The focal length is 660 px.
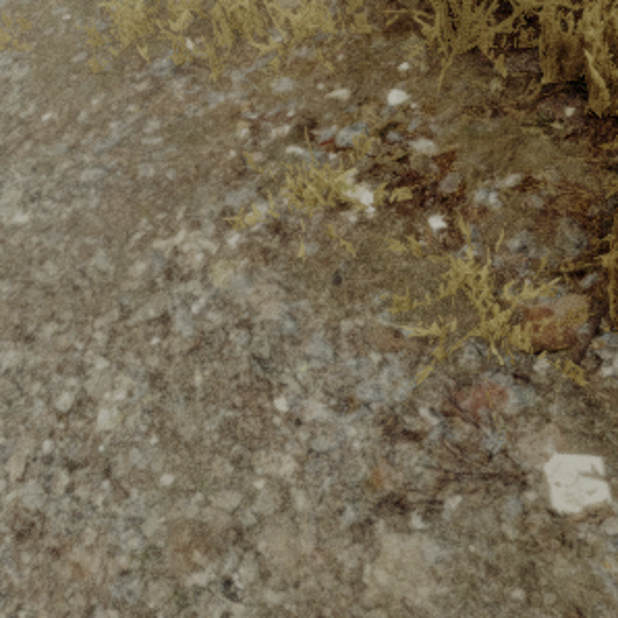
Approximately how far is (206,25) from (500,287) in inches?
71.9

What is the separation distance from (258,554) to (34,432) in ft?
2.75

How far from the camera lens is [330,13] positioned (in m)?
2.76

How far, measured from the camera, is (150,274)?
7.47ft

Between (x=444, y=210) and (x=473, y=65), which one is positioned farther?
(x=473, y=65)

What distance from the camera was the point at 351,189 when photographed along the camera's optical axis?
2.28m

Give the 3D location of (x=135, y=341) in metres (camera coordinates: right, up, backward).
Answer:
(-0.58, -0.10, -2.15)

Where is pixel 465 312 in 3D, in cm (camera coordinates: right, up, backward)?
(44, 0, -198)

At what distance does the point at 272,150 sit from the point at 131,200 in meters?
0.57

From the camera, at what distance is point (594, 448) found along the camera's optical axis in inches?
68.3

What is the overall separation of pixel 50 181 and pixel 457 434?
1866 millimetres

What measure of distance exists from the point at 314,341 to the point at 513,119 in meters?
1.03

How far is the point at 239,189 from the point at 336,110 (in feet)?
1.57

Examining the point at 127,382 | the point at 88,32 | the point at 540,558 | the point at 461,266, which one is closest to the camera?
the point at 540,558

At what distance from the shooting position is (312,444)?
1.87 meters

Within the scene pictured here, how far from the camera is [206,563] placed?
1766mm

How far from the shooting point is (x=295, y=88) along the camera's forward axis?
2.59 m

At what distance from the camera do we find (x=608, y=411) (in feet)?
5.81

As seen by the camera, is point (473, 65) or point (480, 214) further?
point (473, 65)

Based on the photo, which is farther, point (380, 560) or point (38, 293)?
point (38, 293)

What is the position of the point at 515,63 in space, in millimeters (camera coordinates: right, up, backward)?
(717, 878, -2411)

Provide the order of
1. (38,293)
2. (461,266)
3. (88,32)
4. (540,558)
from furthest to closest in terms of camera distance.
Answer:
(88,32) → (38,293) → (461,266) → (540,558)

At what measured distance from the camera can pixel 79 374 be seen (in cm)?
213
